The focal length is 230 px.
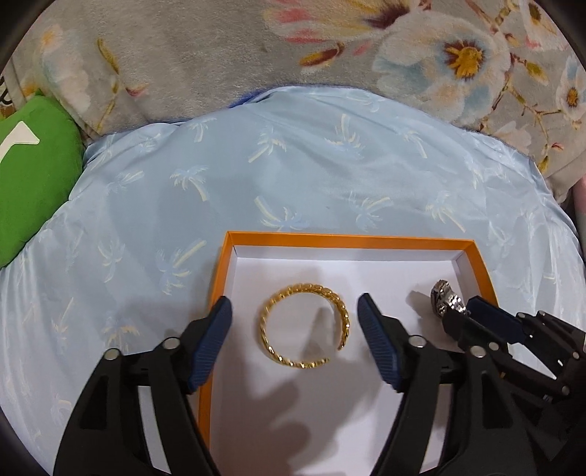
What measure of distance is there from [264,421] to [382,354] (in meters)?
0.087

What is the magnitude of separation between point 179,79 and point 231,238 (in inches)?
9.68

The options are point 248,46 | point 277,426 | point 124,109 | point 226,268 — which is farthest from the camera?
point 124,109

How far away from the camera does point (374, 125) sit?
22.1 cm

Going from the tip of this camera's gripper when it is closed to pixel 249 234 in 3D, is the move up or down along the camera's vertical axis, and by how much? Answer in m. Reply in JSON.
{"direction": "up", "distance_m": 0.037}

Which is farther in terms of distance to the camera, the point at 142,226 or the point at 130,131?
the point at 130,131

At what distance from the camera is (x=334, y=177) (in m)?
0.207

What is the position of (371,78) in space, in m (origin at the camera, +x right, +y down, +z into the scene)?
(0.104, -0.211, 0.229)

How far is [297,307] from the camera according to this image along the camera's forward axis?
148 millimetres

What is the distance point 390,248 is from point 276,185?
116 mm

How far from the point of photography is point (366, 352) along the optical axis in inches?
5.11

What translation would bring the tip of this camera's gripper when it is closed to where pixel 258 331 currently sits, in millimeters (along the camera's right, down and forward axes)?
(-23, 27, 6)

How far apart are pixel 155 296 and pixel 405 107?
13.79 inches

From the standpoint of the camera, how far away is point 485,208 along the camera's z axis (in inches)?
7.72

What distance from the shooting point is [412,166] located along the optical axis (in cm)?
20.6

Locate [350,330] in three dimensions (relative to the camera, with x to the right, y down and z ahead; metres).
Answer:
(0.039, 0.062, 0.139)

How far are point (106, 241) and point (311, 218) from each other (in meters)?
0.202

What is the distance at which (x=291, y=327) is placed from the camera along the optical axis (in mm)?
140

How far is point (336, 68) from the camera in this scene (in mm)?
222

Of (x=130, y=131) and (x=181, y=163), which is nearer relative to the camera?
(x=181, y=163)

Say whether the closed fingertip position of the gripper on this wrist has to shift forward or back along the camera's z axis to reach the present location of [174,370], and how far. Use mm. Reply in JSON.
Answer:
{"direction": "back", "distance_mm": 71}

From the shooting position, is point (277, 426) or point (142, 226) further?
point (142, 226)

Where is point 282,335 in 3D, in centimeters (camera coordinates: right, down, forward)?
(-0.7, 6.3, 13.6)

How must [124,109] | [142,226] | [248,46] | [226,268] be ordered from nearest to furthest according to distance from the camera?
[226,268], [142,226], [248,46], [124,109]

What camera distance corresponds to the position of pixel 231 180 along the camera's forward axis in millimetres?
206

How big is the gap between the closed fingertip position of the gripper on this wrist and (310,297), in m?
0.025

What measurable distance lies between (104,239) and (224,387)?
17.8 cm
